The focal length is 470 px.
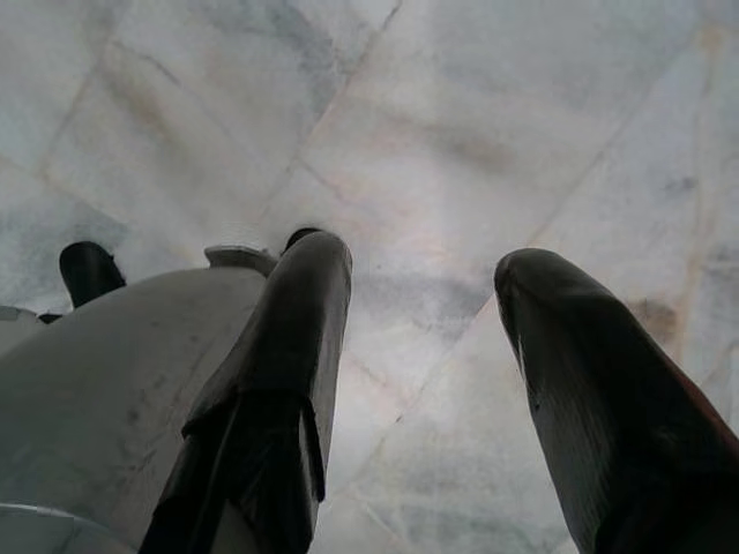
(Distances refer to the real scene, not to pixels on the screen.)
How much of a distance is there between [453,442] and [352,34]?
0.576m

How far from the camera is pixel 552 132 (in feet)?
2.039

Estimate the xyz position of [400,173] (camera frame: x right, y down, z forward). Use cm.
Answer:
(3.9, -13.2, 62.4)

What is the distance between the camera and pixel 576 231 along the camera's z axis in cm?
64.5

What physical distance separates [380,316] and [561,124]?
355 millimetres

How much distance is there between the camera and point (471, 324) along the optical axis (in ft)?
2.161

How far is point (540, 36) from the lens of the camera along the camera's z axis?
1.969ft

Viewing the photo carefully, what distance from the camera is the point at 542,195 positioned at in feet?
2.084

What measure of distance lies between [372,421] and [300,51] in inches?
20.22

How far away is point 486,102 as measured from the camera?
2.008 feet

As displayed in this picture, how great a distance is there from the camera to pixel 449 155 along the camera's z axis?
62.2 cm

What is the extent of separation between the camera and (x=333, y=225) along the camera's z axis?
0.633 metres

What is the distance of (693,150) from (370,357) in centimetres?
52.2

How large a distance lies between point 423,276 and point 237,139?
1.009 feet

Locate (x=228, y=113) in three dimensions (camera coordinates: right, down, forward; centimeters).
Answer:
(-18.5, -20.7, 60.8)

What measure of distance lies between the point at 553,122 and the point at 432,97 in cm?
16.5

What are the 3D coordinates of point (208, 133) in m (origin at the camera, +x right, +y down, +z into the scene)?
(-0.212, -0.183, 0.612)

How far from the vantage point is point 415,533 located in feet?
2.325
